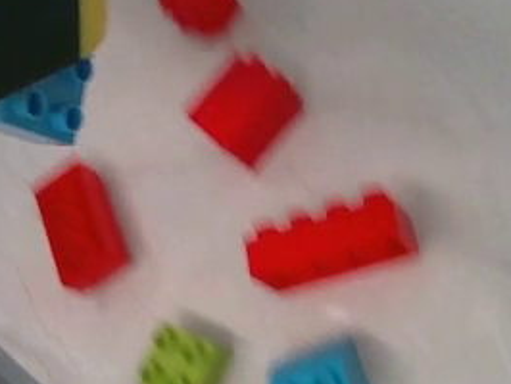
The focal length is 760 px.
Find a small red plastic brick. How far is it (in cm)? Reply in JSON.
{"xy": [77, 208], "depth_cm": 38.6}
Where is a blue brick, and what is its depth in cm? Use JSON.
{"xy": [323, 381], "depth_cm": 28.5}
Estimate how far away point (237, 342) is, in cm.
34.1
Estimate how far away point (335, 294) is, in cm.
32.2
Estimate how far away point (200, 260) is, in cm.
36.3
